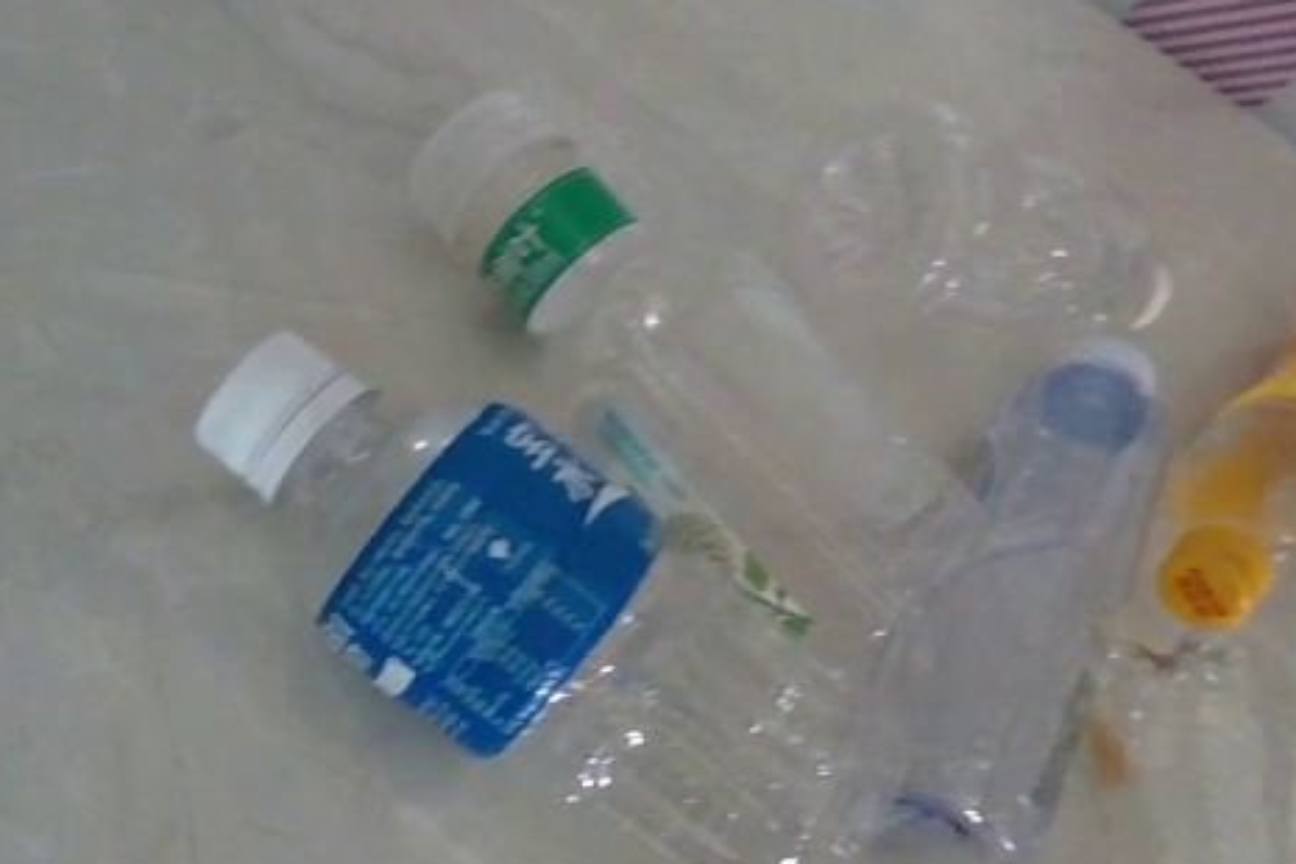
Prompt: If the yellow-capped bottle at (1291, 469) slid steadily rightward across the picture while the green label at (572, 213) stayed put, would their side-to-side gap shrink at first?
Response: no

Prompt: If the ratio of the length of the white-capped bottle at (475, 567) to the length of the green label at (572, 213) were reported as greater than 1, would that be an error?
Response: no

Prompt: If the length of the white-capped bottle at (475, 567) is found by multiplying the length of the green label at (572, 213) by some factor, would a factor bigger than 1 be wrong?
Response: no

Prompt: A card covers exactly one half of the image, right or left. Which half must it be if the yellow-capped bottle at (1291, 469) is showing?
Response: left

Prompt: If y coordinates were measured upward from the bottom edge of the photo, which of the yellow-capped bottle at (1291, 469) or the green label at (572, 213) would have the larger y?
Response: the green label

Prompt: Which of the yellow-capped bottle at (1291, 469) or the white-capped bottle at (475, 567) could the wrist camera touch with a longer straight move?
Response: the yellow-capped bottle

